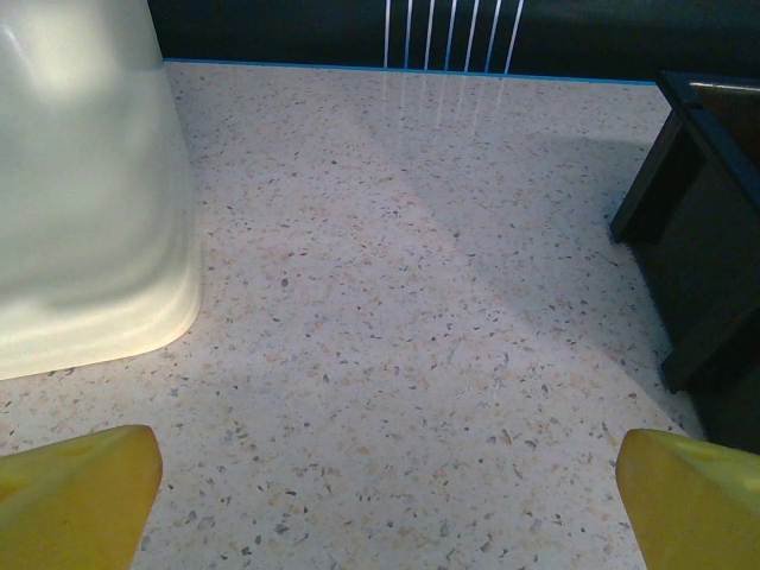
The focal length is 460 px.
gripper advance to level with the flanking black bin near 686,219:
12.4 centimeters
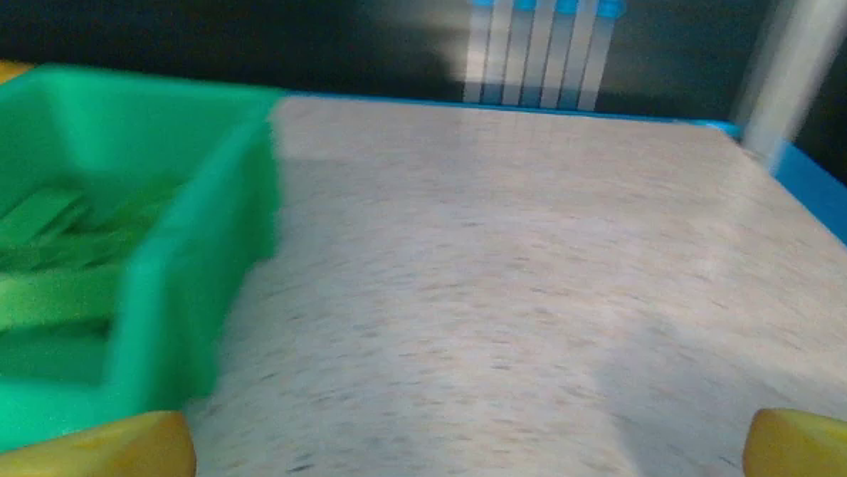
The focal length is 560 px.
gripper advance to level with the green bin near 108,134:
20.2 centimeters
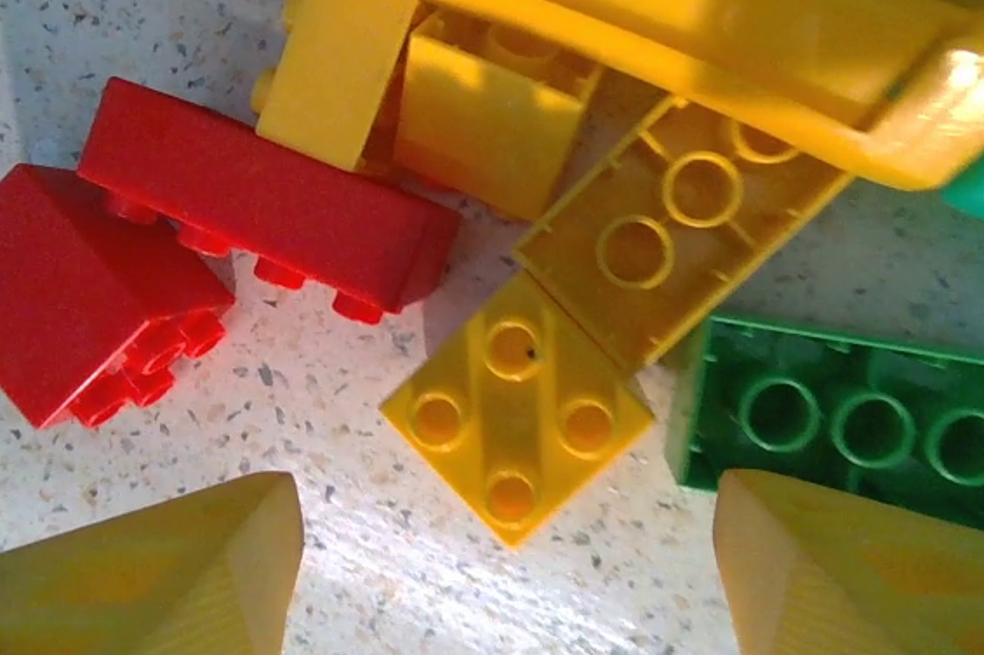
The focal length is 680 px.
gripper advance to level with the yellow brick near 348,21:
5.2 centimeters
